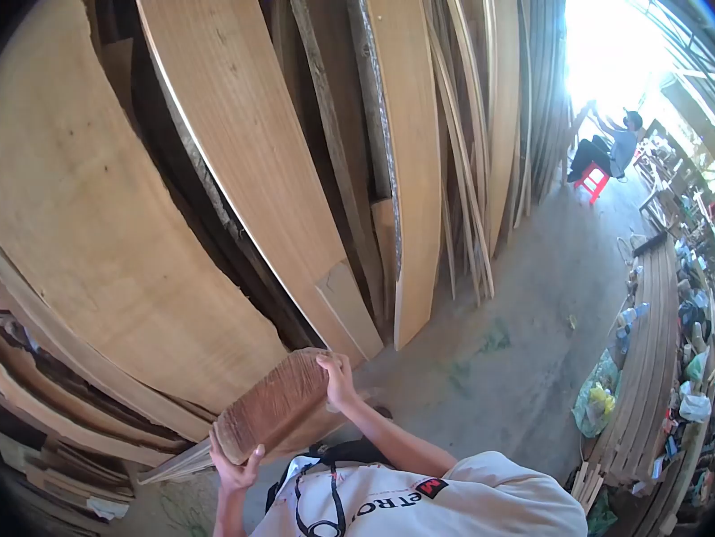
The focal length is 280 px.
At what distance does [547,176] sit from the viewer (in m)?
2.135

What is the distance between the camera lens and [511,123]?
1.118m

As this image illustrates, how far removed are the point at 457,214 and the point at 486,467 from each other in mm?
1598

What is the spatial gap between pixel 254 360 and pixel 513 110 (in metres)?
1.719

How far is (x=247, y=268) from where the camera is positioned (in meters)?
0.908

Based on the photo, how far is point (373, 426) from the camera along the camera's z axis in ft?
1.353

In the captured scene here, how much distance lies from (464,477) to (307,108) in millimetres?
832

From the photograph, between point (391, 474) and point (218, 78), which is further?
point (218, 78)

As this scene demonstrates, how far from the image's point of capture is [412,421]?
1.344 meters

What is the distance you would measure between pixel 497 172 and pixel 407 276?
752mm

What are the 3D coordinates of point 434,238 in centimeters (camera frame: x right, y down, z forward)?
(32.4, -12.7, 113.2)

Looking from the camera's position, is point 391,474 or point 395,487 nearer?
point 395,487

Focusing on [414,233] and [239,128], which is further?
[414,233]

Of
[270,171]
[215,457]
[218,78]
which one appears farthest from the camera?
[270,171]

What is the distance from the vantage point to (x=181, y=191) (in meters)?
0.675

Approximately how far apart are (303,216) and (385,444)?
594 millimetres

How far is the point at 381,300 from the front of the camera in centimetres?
139.8

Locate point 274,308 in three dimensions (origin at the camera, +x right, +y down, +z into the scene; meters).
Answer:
(-0.338, 0.163, 1.074)

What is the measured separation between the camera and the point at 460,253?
5.762ft

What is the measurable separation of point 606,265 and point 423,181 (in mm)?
2228

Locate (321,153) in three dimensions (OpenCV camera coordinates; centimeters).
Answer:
(-10.2, -31.7, 70.8)

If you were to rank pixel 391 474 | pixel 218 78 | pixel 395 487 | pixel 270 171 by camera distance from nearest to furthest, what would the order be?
pixel 395 487
pixel 391 474
pixel 218 78
pixel 270 171

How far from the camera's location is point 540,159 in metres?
1.904
